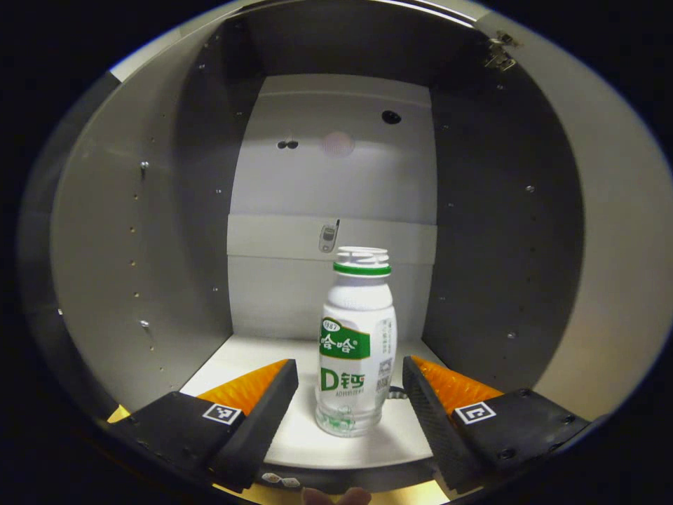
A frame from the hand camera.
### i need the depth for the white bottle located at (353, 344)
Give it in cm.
14.5 cm

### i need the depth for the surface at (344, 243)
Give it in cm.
39.7 cm

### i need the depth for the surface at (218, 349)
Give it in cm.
33.5 cm

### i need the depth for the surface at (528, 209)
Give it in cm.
16.9 cm

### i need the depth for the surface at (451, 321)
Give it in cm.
31.5 cm

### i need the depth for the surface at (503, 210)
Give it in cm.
21.1 cm

